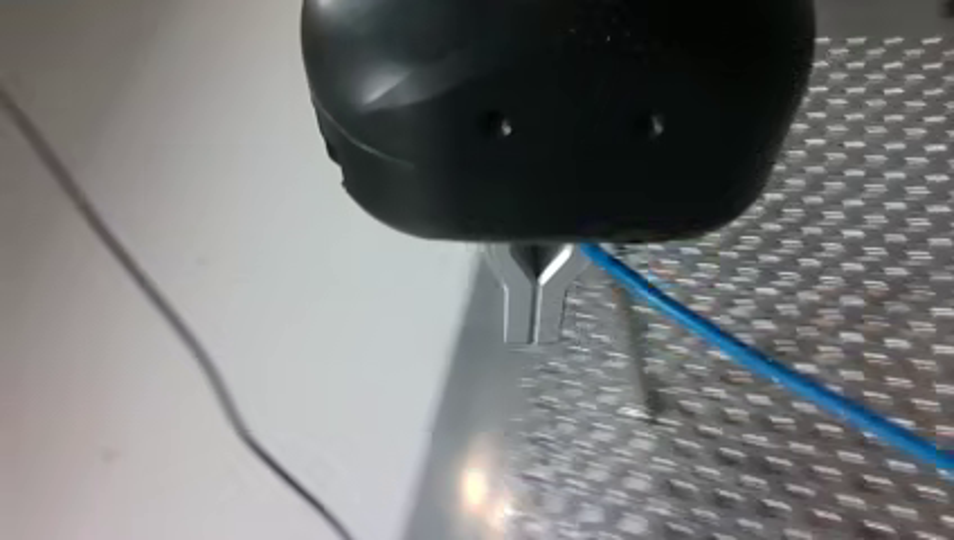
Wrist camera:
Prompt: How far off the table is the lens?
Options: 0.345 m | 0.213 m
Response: 0.345 m

